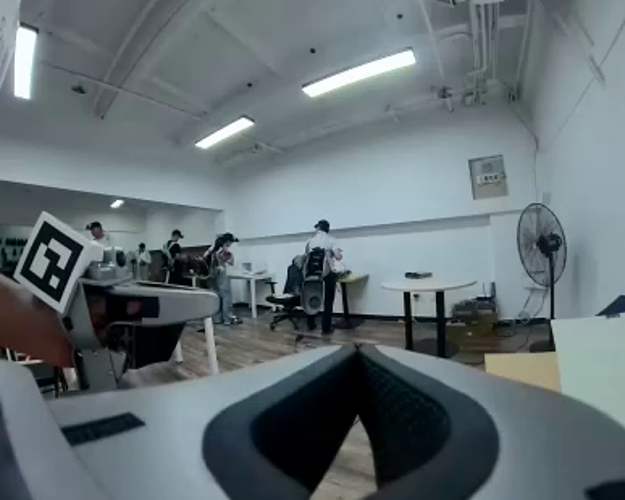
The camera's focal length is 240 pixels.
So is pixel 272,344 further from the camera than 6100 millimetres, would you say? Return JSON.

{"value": false}

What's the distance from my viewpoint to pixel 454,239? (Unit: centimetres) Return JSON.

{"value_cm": 281.6}

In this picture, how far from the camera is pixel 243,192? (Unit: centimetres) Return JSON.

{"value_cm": 521.4}

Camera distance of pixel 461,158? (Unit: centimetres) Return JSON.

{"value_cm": 268.0}

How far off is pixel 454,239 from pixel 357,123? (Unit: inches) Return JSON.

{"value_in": 89.2}

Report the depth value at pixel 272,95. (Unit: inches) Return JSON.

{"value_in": 121.4}

